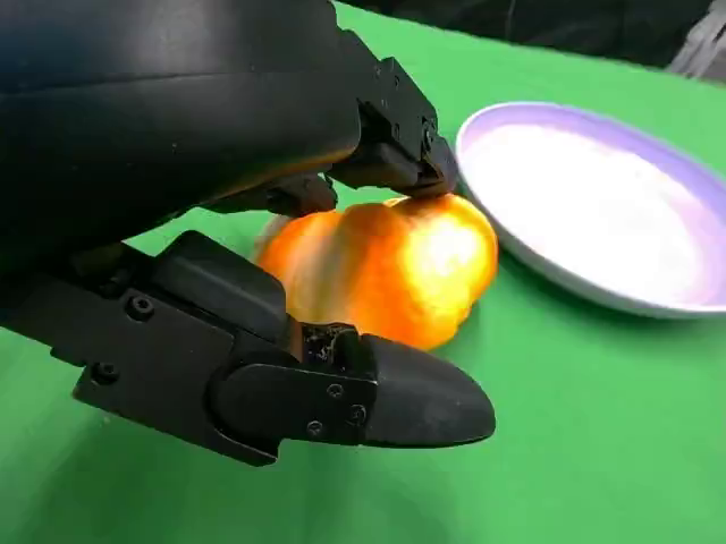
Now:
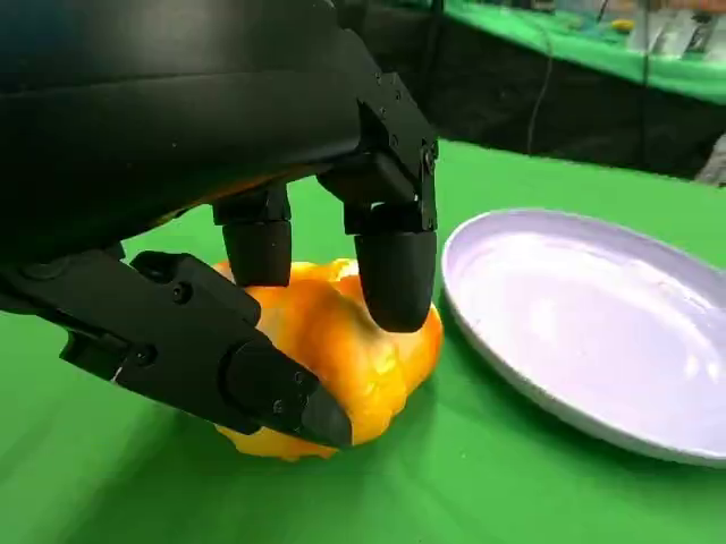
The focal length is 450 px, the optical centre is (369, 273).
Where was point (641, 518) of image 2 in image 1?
[630, 361]
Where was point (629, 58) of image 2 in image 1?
out of view
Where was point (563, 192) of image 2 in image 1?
[553, 83]
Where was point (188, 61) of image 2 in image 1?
on the gripper
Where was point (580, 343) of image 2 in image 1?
[578, 227]
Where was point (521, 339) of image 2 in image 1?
[528, 224]
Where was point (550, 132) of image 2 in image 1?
[530, 16]
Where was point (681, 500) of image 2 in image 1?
[659, 346]
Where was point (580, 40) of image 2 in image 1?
out of view
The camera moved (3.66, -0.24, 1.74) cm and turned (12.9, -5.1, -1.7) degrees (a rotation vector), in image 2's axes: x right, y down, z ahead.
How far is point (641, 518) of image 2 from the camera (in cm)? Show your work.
Same point in image 1: (630, 361)
Lens distortion: small
With the camera's turn undone = (630, 361) rotated by (-12.9, 5.1, 1.7) degrees = (706, 492)
Disparity in x = 706 - 641 = 65 px
Pixels from centre = 706 - 369 = 337 px
Depth = (focal length · move right - pixels from centre · move ahead) / disparity = (450 · 3.66 - 337 · 1.74) / 65 = (1647 - 586.38) / 65 = 1060.62 / 65 = 16.3 cm
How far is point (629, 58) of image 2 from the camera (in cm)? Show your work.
Same point in image 1: out of view, so can't triangulate
Depth by eye ≈ 81.6 cm
